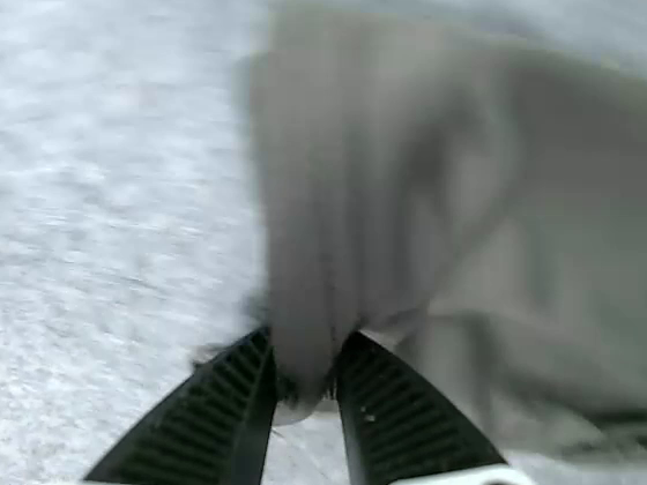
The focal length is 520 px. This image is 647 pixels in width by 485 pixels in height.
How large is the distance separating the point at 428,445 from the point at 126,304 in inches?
4.86

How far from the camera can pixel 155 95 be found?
135mm

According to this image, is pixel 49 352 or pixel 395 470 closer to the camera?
pixel 395 470

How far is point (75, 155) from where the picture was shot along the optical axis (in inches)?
5.66

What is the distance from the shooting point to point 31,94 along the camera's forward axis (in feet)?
0.439

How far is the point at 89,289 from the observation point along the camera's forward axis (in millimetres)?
171

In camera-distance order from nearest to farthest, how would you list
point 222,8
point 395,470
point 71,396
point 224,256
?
point 395,470 → point 222,8 → point 224,256 → point 71,396

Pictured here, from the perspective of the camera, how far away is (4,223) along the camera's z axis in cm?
15.6

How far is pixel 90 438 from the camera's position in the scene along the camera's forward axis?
215 mm

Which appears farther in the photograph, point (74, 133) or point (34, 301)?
point (34, 301)

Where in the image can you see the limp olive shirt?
[492, 240]

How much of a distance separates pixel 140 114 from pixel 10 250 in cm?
6.4

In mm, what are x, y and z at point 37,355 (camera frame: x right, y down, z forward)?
(-101, 40, 188)

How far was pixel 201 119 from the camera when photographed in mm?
139

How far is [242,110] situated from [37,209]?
6.8 cm

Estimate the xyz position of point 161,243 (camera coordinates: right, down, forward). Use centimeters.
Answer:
(-5.0, 0.0, 16.1)

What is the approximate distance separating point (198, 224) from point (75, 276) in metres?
0.045

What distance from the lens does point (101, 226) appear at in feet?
0.516
